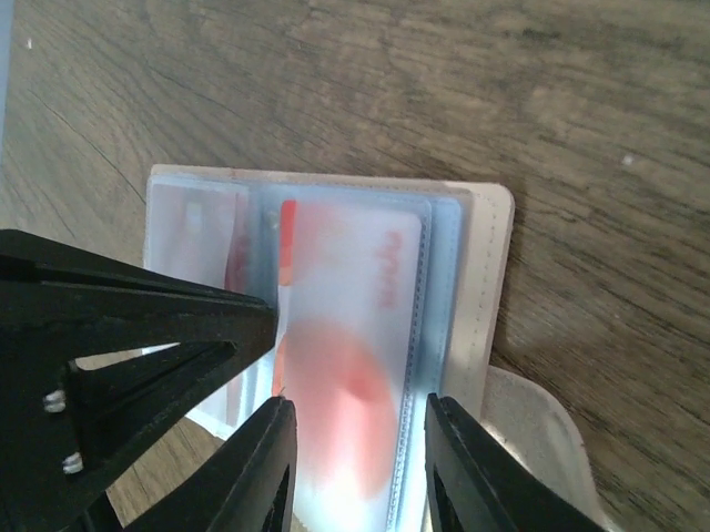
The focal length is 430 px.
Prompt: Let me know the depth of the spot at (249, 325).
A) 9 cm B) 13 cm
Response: B

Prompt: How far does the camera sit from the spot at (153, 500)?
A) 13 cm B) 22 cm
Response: B

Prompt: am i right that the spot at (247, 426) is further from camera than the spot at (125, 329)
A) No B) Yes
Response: A

